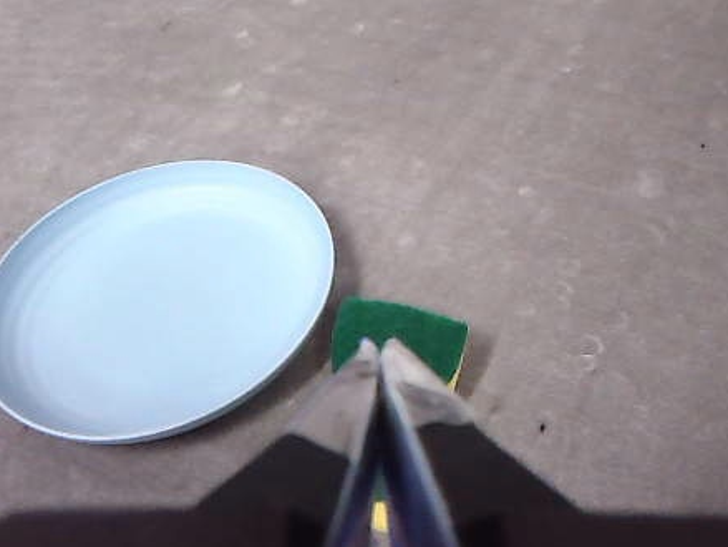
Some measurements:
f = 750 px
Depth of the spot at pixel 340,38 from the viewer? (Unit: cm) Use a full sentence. Along the camera's viewing axis, the spot at pixel 340,38 is 61.1 cm out.
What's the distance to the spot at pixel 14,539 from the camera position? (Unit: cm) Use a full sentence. The spot at pixel 14,539 is at a depth of 5.7 cm.
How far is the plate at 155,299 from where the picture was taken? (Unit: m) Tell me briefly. The depth of the plate at 155,299 is 0.436 m.
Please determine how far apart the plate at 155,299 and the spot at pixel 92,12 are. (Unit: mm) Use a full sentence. Measured point to point, the plate at 155,299 and the spot at pixel 92,12 are 381 mm apart.
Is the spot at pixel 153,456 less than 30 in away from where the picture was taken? Yes.
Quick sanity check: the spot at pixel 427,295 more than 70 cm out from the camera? No.
